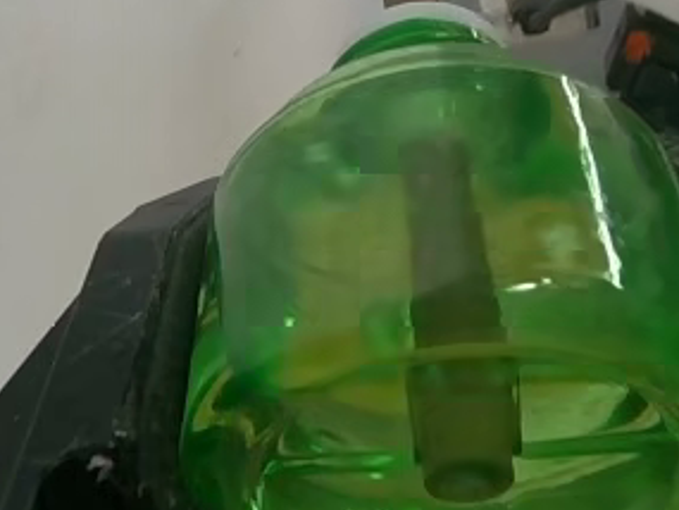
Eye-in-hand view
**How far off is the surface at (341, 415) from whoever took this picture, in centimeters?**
Close to 7.1 cm.

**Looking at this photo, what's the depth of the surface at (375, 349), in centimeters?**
Somewhere near 6.6 cm.

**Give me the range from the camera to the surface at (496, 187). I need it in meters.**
Looks like 0.070 m.

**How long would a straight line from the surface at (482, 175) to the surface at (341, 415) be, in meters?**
I get 0.021 m.

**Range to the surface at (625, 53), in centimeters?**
Roughly 35.5 cm.

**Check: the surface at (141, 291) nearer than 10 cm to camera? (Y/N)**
Y.

